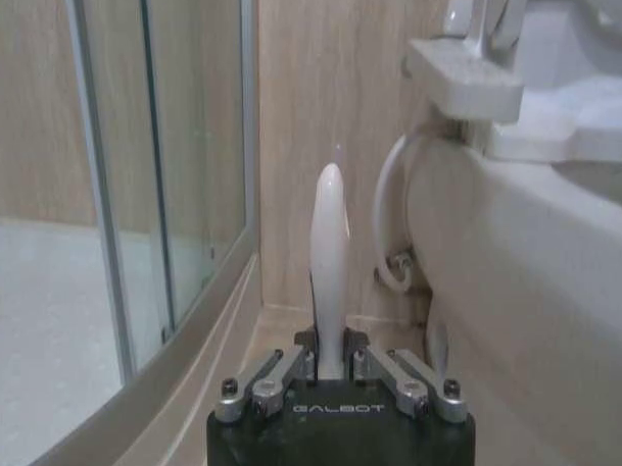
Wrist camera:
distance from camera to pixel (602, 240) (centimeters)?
23.8
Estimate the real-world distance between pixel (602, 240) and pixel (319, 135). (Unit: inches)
21.9
